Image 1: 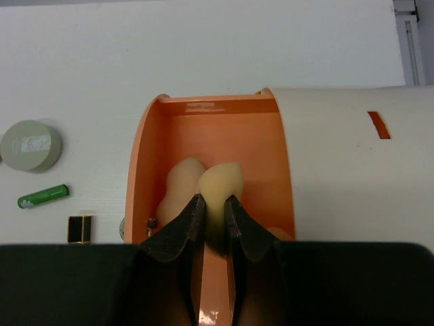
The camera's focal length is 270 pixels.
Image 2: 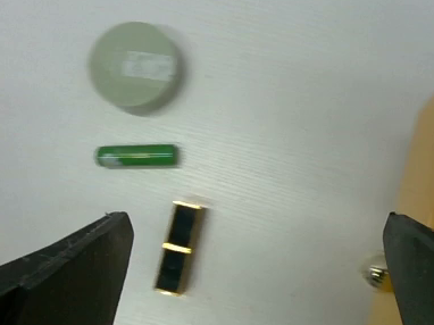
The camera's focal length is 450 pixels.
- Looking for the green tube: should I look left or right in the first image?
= left
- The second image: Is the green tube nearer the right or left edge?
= left
